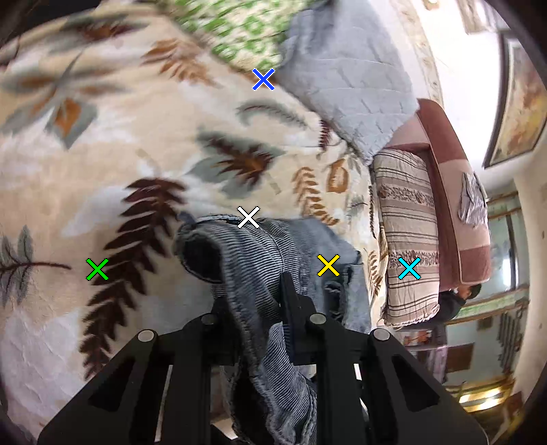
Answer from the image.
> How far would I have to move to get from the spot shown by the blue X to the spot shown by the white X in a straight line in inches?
13.0 in
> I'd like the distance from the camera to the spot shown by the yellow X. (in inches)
13.0 in
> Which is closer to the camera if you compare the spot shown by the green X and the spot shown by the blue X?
the spot shown by the green X
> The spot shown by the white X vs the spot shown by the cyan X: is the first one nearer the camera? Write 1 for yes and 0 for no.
1
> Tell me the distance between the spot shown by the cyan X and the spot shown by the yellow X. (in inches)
20.6 in
